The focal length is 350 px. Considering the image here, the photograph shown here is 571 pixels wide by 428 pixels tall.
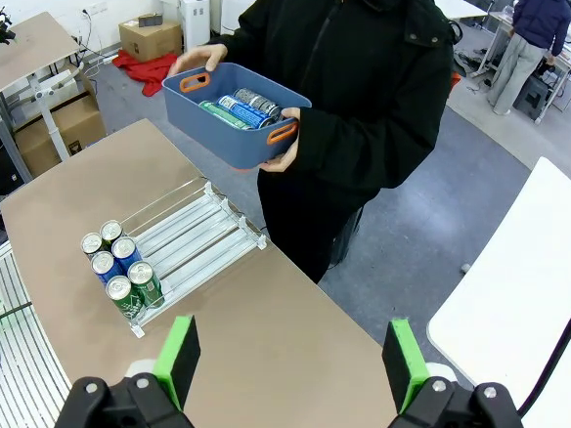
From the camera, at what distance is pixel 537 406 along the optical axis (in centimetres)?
64.8

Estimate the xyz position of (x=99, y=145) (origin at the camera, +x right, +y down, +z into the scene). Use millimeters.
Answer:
(-612, -232, 1038)

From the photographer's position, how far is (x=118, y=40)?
3121 millimetres

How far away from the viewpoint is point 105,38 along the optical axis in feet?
9.796

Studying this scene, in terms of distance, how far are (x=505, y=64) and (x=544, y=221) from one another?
263.3 centimetres

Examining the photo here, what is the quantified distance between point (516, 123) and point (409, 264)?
2413 mm

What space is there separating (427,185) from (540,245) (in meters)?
1.376

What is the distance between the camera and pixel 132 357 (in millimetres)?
668

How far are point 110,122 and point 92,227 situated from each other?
1878mm

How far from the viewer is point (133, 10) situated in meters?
2.990

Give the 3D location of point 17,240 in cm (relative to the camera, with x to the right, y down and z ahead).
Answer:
(-76.2, 6.7, 79.5)

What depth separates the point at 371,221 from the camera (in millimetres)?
2072

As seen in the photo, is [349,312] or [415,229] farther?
[415,229]

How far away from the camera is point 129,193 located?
3.051ft

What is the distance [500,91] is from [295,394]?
3.613 meters

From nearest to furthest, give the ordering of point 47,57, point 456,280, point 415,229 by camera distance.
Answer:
1. point 47,57
2. point 456,280
3. point 415,229

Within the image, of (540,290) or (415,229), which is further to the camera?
(415,229)

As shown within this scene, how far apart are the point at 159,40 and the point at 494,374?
3.234m

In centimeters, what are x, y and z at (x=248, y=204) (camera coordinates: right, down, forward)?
(-21.4, -5.5, 206.0)

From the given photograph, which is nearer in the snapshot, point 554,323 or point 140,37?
point 554,323

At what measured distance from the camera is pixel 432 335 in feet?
2.518

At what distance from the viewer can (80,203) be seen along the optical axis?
0.894 m

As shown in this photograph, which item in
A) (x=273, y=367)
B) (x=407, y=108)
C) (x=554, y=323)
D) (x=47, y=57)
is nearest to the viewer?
(x=407, y=108)
